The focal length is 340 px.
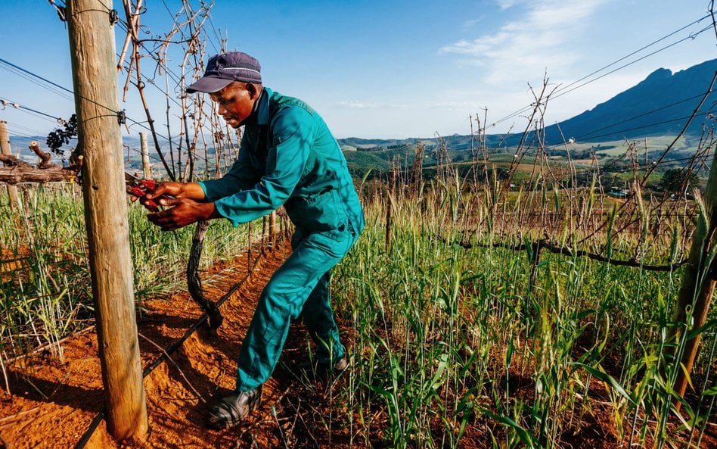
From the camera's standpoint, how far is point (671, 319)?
1890mm

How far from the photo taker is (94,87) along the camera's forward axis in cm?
126

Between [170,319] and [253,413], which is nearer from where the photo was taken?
[253,413]

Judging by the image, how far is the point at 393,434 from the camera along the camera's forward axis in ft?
5.00

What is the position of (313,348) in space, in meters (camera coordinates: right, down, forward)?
(-0.35, 0.96, 2.64)

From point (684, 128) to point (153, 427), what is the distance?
3.34m

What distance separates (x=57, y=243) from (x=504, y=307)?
4.09 m

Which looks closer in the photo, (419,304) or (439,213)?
(419,304)

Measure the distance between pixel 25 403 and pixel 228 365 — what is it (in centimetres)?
104

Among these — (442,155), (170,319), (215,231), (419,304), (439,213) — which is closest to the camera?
(419,304)

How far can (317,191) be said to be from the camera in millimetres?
1939

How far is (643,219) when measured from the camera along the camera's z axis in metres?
1.42

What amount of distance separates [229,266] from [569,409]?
13.1 ft

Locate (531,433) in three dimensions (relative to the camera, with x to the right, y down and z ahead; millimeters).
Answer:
(590, 713, 1167)

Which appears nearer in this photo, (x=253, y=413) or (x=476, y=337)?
(x=253, y=413)

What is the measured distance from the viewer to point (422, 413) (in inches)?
67.1

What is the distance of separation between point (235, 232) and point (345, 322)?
2946mm

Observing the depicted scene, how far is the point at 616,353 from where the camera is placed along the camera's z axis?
8.57 feet

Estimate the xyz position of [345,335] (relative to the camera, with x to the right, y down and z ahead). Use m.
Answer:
(-0.11, 0.94, 2.88)

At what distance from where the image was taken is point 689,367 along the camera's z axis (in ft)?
5.64

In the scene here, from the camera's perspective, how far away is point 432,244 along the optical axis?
2.71 metres

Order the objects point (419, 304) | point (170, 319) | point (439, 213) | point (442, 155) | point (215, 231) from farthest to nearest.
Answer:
point (215, 231), point (442, 155), point (170, 319), point (439, 213), point (419, 304)

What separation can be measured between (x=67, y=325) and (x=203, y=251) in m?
2.00
